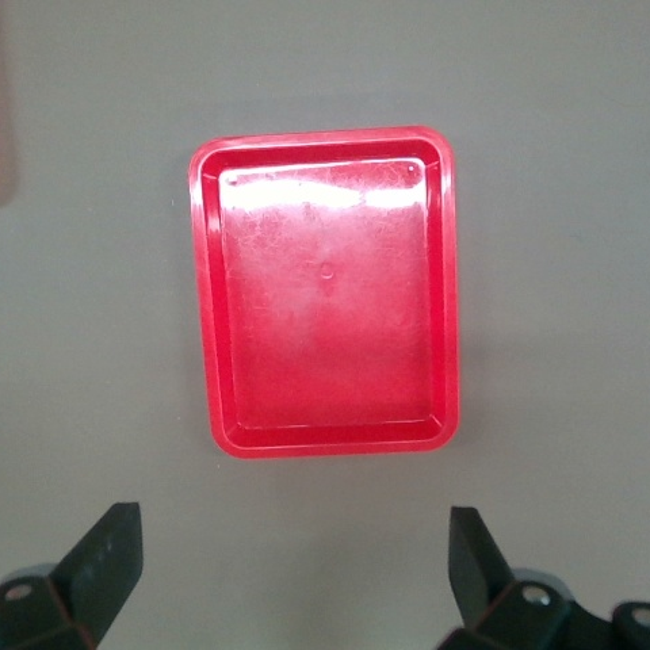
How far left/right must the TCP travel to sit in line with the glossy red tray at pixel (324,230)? 0.3 centimetres to the right
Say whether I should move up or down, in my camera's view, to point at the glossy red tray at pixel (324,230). Up
